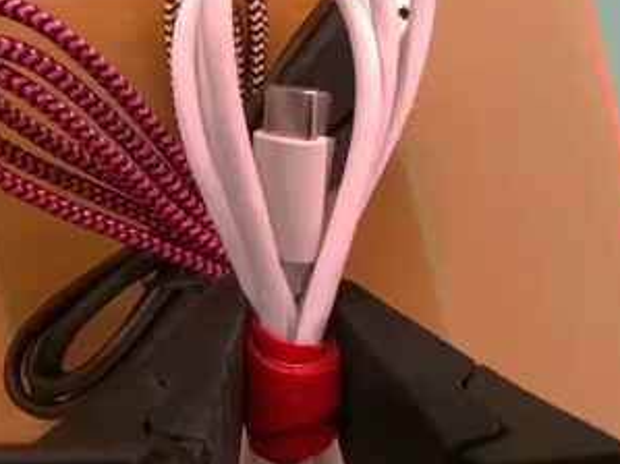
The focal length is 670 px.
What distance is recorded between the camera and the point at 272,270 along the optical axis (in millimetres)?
89

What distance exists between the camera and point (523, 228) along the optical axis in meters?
0.206

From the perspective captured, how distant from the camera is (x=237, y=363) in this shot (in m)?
0.080

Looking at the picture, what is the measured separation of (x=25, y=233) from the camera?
0.154 meters

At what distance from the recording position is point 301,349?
0.288 feet

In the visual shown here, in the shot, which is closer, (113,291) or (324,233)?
(324,233)

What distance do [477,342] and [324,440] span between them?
0.119 metres

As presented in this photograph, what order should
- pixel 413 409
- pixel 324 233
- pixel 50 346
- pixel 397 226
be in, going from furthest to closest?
pixel 397 226, pixel 50 346, pixel 324 233, pixel 413 409

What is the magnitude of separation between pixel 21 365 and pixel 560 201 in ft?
0.520

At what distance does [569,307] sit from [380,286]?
6.3cm

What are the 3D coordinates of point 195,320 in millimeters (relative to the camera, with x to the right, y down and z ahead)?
(-15, 11, 87)

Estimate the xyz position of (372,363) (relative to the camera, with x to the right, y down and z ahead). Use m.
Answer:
(0.007, 0.015, 0.081)

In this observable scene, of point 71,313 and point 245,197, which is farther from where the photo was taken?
point 71,313

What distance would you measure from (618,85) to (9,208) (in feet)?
0.604

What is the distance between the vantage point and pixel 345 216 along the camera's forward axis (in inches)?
3.66

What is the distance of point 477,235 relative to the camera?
200 mm

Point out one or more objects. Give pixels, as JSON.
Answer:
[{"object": "black cable", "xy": [65, 336]}, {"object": "dark red braided cable", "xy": [57, 143]}]

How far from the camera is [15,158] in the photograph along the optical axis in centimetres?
12.1
